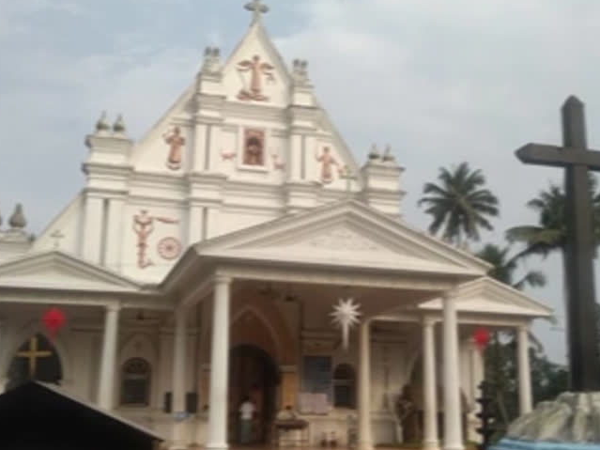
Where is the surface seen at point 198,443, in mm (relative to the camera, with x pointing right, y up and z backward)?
(-2322, -5010, -17899)

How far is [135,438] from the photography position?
3.79 meters

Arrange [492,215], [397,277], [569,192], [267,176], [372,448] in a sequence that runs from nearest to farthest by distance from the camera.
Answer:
[569,192]
[397,277]
[372,448]
[267,176]
[492,215]

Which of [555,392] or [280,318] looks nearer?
[280,318]

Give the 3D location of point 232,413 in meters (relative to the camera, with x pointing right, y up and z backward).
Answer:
(-1.68, -4.70, -19.45)

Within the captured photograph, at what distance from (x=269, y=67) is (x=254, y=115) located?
1610 mm

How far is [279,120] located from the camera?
21611mm

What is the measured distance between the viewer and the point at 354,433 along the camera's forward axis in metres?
19.2

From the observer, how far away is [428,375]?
18164 millimetres

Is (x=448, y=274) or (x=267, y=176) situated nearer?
(x=448, y=274)

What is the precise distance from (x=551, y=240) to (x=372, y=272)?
61.6 feet

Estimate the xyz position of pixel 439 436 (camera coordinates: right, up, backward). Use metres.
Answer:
(3.65, -5.52, -20.40)

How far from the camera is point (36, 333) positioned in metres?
19.0

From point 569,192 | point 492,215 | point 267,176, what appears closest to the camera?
point 569,192

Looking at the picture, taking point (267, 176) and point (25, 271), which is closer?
point (25, 271)

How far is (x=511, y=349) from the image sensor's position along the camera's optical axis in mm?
44410

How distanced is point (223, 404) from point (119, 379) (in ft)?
20.6

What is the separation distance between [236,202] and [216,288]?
679 cm

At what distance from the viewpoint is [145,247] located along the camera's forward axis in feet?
65.3

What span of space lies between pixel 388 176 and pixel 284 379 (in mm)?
6453

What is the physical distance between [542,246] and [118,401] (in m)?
20.1

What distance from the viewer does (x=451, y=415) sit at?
15061mm

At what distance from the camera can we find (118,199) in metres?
19.9
